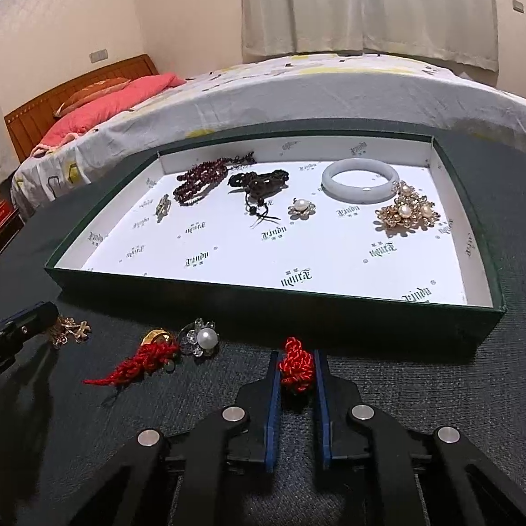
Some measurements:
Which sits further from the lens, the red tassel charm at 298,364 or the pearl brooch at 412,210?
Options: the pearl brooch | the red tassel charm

the pearl brooch

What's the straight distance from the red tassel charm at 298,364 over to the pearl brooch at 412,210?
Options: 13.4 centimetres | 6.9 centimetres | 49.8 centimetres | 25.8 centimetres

13.4 centimetres

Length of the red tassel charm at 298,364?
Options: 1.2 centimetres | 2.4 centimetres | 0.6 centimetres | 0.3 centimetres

2.4 centimetres

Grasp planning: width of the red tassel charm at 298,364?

1.4 centimetres.

